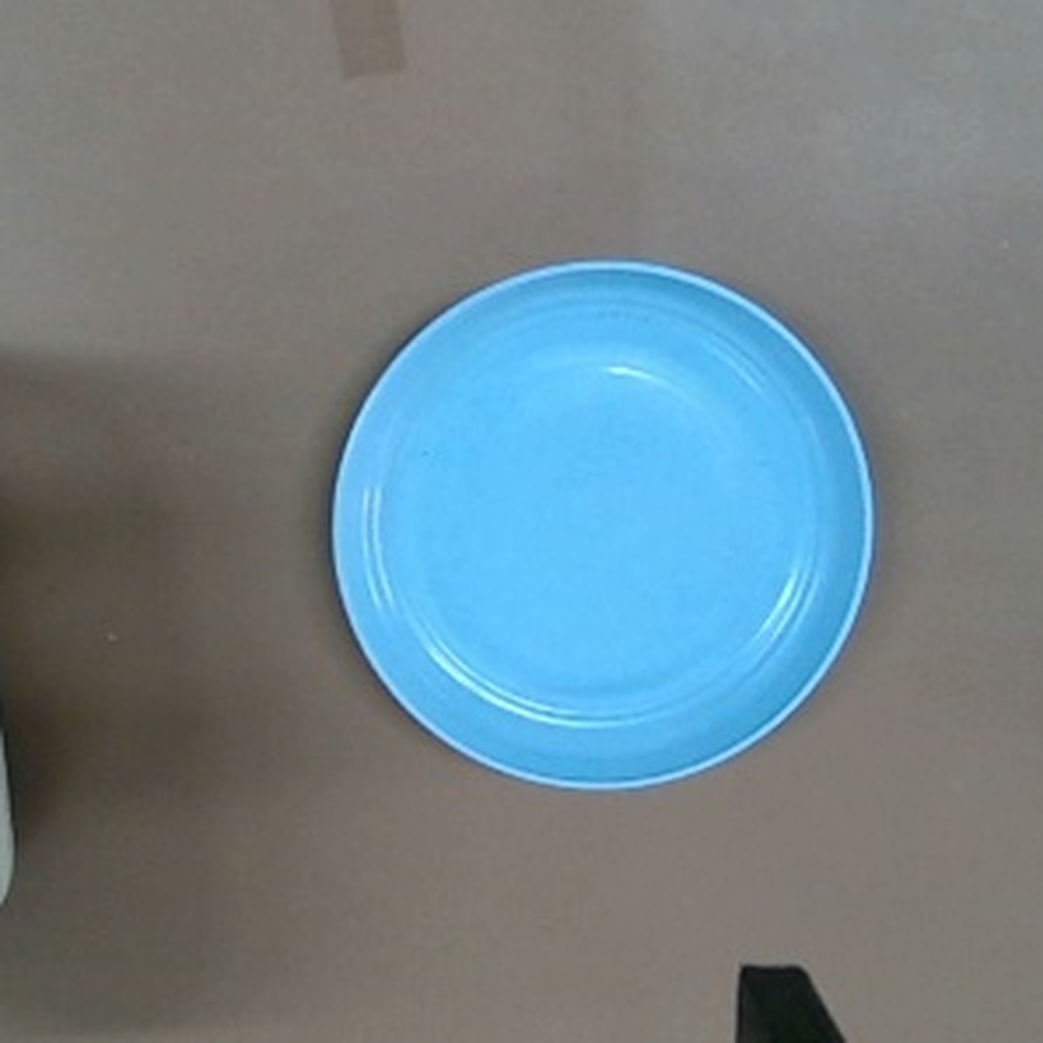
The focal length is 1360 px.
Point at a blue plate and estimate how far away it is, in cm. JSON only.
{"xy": [603, 491], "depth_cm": 51.2}
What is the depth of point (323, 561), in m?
0.53
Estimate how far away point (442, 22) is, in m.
0.49
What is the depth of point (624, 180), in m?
0.50
